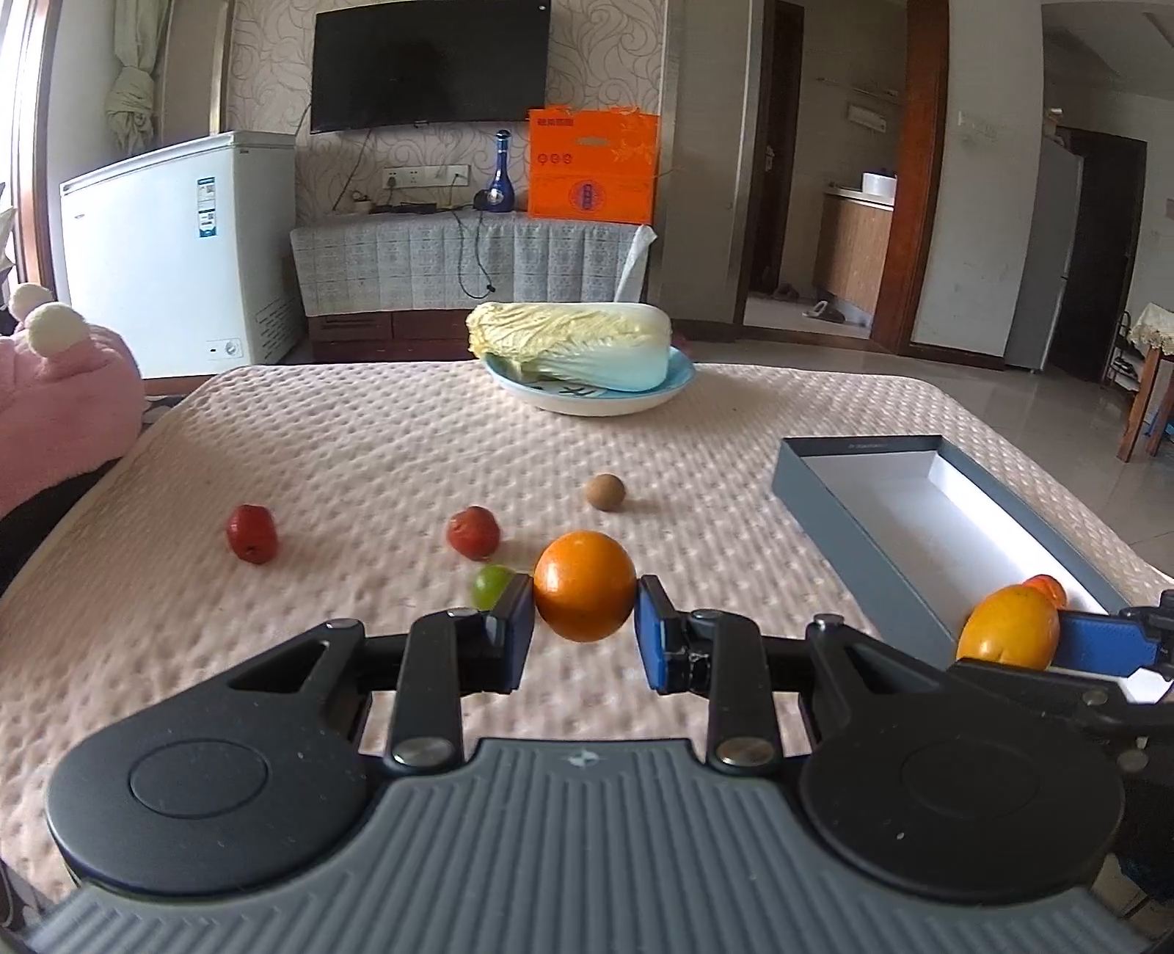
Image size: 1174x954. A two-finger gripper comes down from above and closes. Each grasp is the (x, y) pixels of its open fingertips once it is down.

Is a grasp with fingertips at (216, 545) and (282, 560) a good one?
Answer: Yes

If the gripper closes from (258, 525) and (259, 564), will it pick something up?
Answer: Yes

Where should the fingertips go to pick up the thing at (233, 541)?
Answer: [[214, 549], [297, 534]]

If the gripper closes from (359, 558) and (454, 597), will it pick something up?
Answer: No

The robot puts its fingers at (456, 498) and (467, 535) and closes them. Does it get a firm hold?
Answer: No

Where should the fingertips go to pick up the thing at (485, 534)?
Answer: [[415, 562], [532, 528]]

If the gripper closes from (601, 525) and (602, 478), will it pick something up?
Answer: Yes

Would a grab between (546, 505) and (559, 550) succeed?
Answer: No

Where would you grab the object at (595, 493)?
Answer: [[560, 496], [649, 507]]

